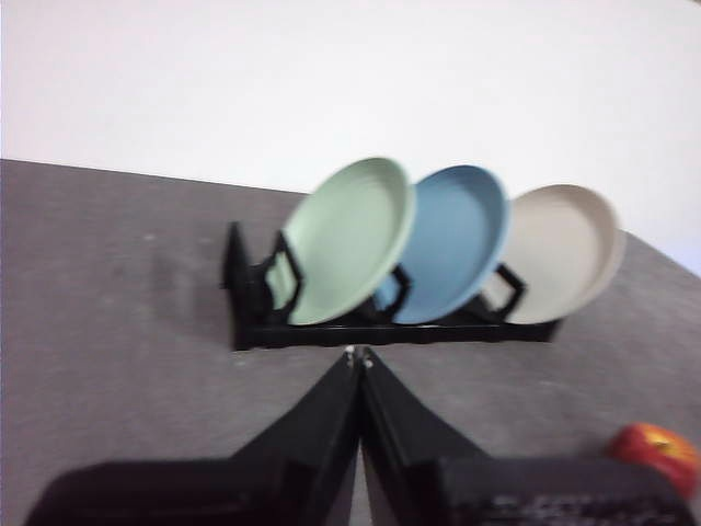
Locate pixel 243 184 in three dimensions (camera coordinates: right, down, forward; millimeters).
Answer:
(-191, -133, 829)

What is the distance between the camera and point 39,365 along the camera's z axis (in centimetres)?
39.9

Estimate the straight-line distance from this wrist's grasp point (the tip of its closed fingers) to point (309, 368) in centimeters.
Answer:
35.8

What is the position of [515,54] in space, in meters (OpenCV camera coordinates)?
(0.269, -0.360, 0.858)

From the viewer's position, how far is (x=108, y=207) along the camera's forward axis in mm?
647

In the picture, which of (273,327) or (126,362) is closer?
(126,362)

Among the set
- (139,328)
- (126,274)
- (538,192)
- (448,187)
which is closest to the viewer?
(139,328)

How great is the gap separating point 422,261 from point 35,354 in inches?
15.27

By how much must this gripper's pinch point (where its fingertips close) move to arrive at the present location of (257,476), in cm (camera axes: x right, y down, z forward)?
(-1.1, -0.3, -7.7)

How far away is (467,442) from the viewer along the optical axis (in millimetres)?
85

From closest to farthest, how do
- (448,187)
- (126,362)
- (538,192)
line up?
(126,362), (448,187), (538,192)

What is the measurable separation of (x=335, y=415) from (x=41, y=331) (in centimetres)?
43.2

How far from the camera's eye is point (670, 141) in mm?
1073

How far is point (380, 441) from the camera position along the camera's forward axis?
90 millimetres

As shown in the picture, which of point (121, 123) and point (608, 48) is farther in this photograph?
point (608, 48)

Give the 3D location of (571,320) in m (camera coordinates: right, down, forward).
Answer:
(0.301, 0.080, 0.708)

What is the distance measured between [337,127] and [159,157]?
28.5 centimetres

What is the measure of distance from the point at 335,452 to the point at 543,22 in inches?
36.46

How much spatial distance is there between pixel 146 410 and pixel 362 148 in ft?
1.967

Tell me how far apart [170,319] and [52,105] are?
0.401m

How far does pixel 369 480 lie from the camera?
0.108 meters

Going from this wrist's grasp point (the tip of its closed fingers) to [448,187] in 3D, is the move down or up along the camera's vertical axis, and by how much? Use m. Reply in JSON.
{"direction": "up", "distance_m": 0.119}

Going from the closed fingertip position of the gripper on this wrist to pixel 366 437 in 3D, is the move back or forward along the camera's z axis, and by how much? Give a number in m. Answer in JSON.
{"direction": "back", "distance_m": 0.025}

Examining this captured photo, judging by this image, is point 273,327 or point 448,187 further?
point 448,187

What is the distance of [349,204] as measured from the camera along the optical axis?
566 millimetres

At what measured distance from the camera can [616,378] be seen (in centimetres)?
60.7

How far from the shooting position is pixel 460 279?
522mm
